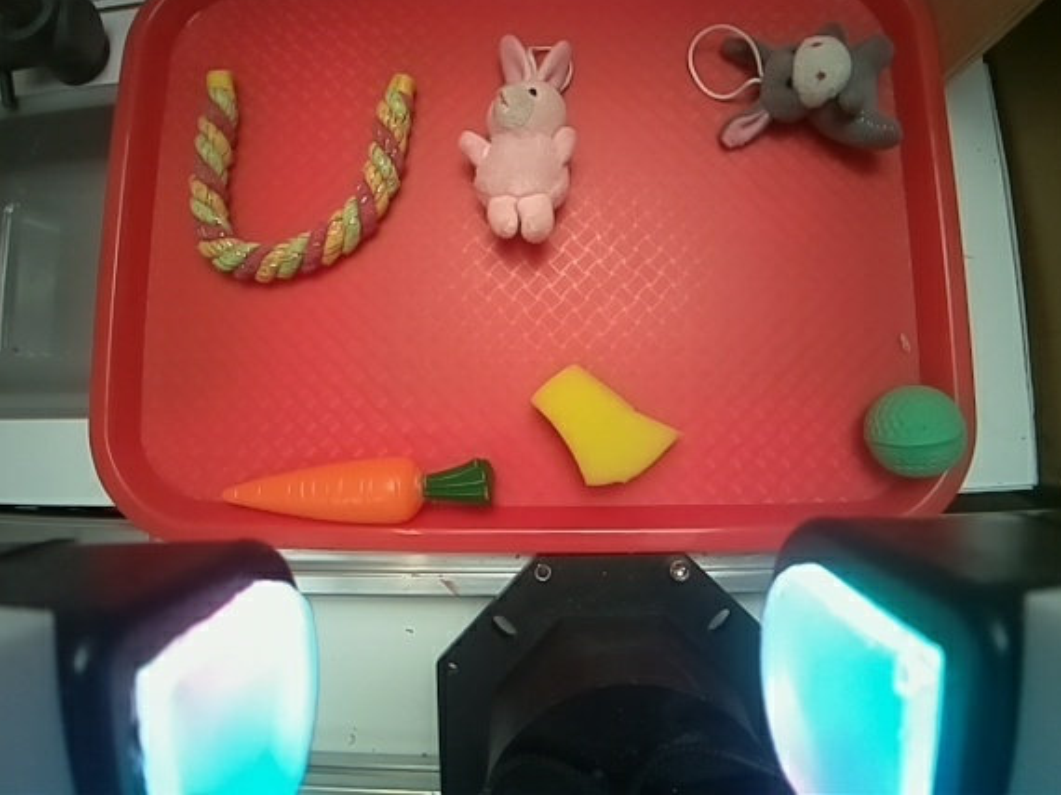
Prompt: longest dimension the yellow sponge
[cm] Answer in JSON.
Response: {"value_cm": 5.7}

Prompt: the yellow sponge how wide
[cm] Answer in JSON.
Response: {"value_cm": 3.3}

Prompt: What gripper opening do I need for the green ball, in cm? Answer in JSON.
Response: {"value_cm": 4.1}

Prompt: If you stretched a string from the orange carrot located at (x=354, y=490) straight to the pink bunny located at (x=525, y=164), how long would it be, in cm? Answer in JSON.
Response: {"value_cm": 15.7}

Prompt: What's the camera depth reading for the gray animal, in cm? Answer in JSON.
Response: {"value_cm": 26.1}

